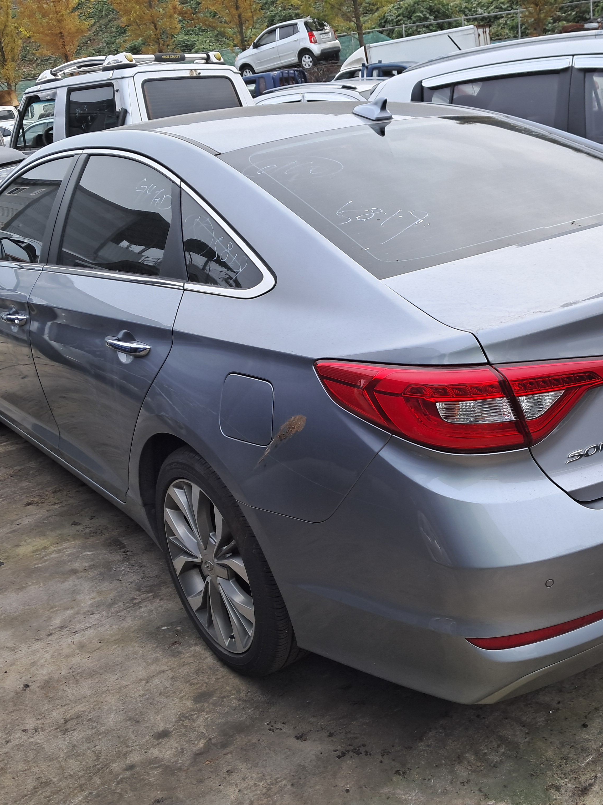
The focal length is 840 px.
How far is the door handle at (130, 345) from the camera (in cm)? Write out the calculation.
Edges: (105, 342), (150, 350)
Physical span ≈ 11.9 cm
Apparent span = √((150 − 105)² + (350 − 342)²) = 46 px
Distance = focal length × physical span / apparent span = 840 × 11.9 / 46 = 217.3 cm
